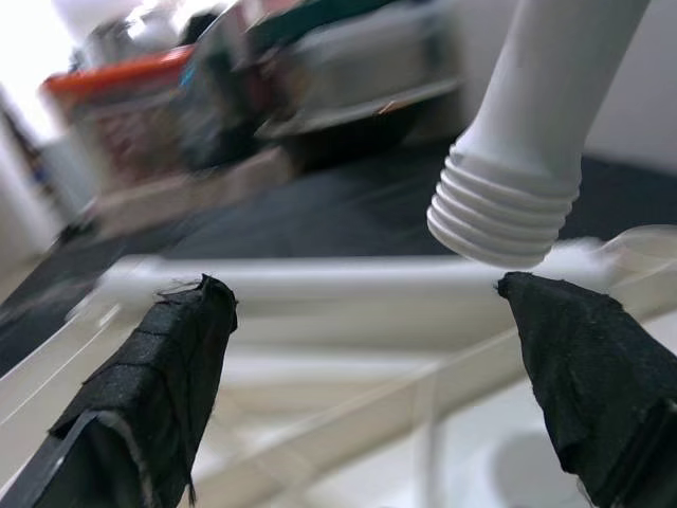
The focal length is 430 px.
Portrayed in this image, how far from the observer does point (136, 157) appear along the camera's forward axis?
97.0cm

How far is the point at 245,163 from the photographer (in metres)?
1.019

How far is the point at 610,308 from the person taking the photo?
0.245 feet

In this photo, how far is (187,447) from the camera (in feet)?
0.248

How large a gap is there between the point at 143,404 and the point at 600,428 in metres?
0.071

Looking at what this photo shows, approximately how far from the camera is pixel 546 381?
0.082m

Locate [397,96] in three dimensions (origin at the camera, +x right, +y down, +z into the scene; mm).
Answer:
(102, -291, 789)

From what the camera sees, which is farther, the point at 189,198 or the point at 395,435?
the point at 189,198

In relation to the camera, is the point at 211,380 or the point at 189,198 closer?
the point at 211,380

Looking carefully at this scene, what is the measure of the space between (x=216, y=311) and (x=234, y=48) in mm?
1057

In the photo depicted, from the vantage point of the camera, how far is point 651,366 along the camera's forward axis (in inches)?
2.47

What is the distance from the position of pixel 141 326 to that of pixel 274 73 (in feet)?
2.955

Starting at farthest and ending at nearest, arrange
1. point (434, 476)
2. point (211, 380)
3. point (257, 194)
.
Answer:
1. point (257, 194)
2. point (434, 476)
3. point (211, 380)

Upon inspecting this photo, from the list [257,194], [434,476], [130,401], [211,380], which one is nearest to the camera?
[130,401]

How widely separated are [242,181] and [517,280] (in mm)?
982

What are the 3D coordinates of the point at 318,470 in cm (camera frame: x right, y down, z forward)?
(-1.1, 10.7, 21.0)

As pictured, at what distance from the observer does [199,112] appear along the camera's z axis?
973 millimetres

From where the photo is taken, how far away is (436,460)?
0.204m

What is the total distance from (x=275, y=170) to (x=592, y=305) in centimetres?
100.5

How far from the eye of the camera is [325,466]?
0.211 m

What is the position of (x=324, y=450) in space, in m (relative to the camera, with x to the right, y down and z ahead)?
(-0.009, 0.100, 0.217)

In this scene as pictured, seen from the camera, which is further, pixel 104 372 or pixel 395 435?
pixel 395 435
